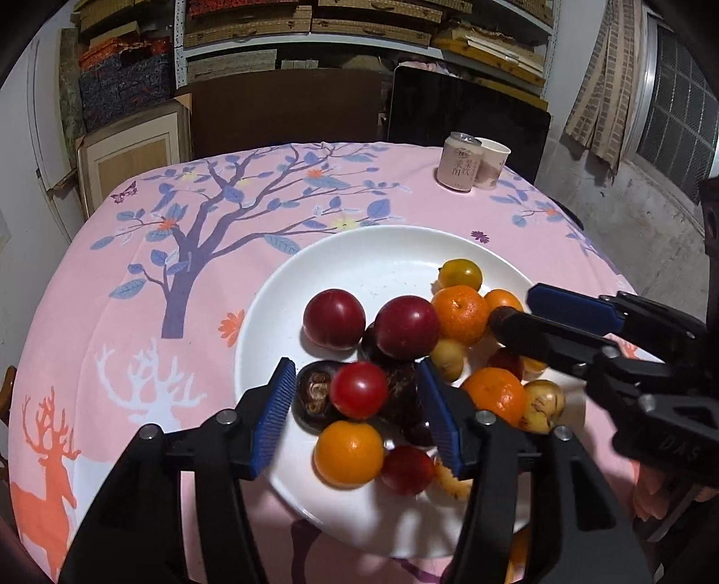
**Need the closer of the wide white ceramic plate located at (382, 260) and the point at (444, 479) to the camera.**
The point at (444, 479).

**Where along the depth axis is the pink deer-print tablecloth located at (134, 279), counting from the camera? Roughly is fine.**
221 mm.

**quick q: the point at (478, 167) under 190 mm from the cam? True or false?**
False.

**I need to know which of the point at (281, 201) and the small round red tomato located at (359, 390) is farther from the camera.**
The point at (281, 201).

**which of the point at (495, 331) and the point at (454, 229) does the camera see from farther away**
The point at (454, 229).

